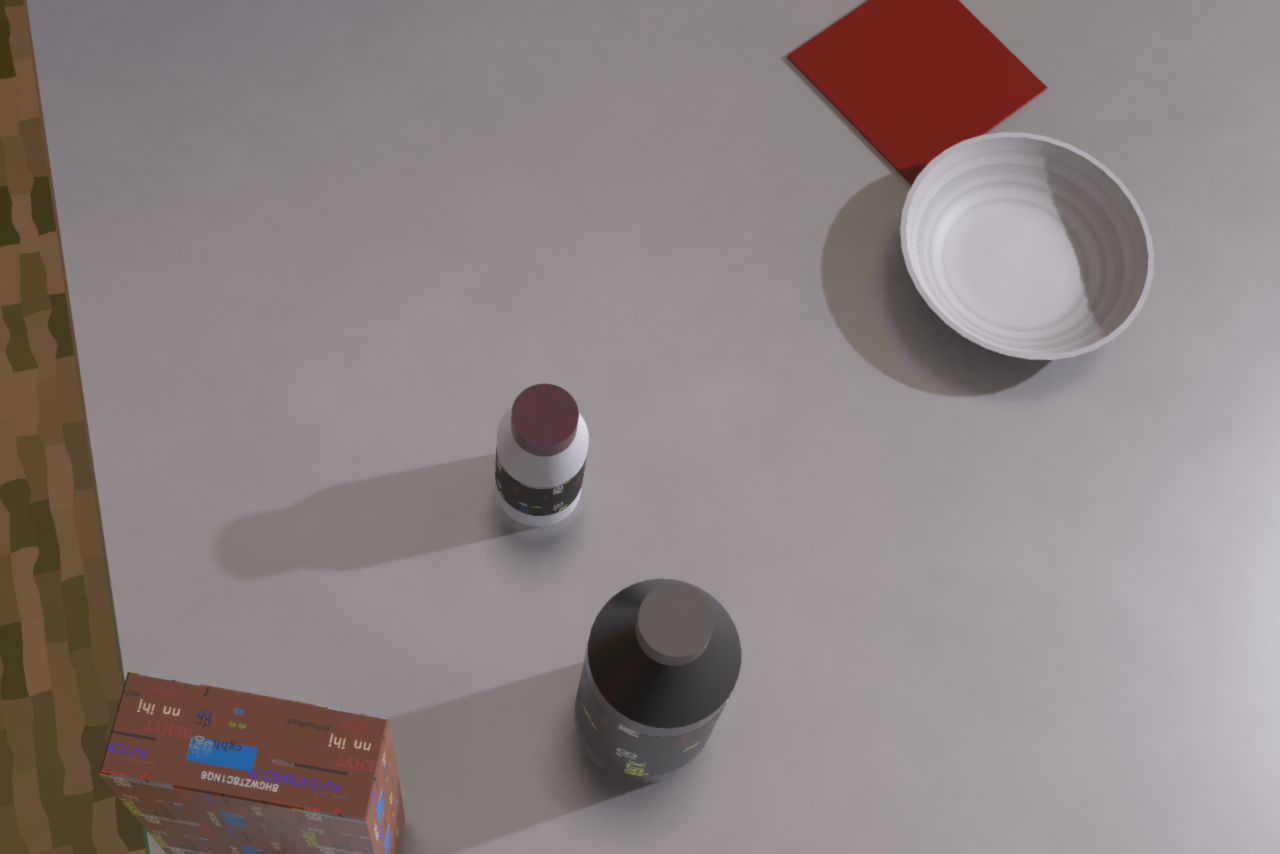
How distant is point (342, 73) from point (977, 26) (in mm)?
351

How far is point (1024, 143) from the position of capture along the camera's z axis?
97.0 cm

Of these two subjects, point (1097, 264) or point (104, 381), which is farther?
point (1097, 264)

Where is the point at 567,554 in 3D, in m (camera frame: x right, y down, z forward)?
(-0.035, 0.061, 0.886)

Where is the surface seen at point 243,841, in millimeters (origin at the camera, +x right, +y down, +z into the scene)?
(-156, 163, 725)

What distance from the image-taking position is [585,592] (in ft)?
2.885

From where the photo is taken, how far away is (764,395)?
928mm

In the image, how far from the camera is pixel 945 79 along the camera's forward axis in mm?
1009

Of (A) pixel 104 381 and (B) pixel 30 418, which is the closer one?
(A) pixel 104 381

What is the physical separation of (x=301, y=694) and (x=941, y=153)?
0.426m

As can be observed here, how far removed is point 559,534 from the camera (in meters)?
0.890

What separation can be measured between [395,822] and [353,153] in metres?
0.364

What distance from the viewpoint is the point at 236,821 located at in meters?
0.686

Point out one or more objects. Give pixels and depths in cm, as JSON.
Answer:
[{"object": "bowl", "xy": [1027, 246], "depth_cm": 97.1}, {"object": "bottle", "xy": [655, 679], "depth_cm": 73.6}]

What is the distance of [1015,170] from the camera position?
0.977 meters

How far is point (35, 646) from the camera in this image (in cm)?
154.1

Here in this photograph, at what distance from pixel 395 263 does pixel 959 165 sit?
0.299 metres

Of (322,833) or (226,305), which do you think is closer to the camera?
(322,833)
